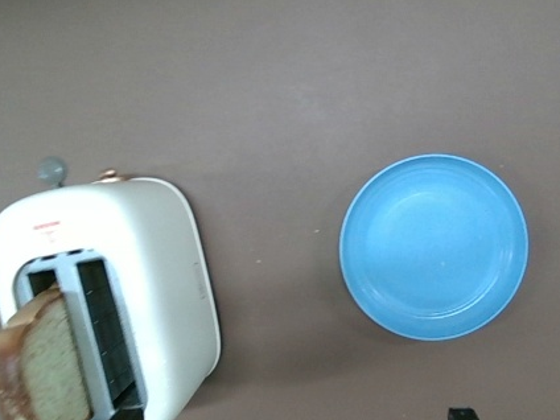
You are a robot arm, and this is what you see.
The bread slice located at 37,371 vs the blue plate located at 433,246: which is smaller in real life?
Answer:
the bread slice
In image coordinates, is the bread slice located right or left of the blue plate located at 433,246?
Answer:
left
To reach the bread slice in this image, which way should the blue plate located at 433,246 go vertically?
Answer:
down
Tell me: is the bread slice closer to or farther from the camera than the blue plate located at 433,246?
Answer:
closer
